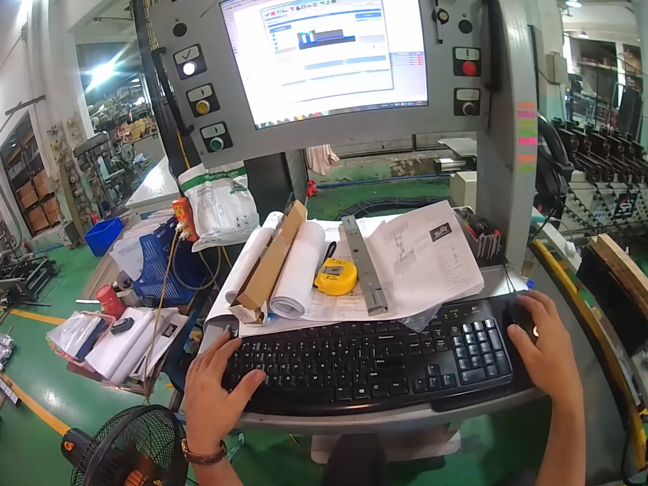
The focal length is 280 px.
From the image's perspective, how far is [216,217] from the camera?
777mm

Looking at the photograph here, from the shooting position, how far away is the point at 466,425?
1.047m

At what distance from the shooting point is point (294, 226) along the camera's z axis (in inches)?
22.55

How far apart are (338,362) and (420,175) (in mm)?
4158

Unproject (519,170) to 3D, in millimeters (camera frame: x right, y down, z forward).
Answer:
(369, -138, 428)

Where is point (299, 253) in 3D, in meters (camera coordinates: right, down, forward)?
(-0.042, 0.018, 0.493)

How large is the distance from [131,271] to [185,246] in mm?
268

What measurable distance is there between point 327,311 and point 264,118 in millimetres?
377

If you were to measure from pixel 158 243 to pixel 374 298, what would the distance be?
0.829 meters

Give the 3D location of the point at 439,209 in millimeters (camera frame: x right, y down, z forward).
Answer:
(200, -59, 460)

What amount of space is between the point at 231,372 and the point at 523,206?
61.3cm

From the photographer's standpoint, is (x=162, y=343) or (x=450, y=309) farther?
(x=162, y=343)

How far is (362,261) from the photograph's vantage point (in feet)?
1.651

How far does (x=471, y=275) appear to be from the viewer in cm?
34.6

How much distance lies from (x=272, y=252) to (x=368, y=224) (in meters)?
0.253

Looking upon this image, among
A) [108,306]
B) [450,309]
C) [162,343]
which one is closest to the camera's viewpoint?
[450,309]

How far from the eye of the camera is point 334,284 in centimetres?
45.5

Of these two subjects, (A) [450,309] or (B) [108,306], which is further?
(B) [108,306]

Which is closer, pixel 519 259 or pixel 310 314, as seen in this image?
pixel 310 314

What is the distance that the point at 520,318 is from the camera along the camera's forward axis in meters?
0.333

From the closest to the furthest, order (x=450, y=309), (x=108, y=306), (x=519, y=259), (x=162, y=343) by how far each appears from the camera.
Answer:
(x=450, y=309)
(x=519, y=259)
(x=162, y=343)
(x=108, y=306)

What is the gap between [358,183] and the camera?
3.984 metres

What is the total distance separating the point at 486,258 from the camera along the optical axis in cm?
50.1
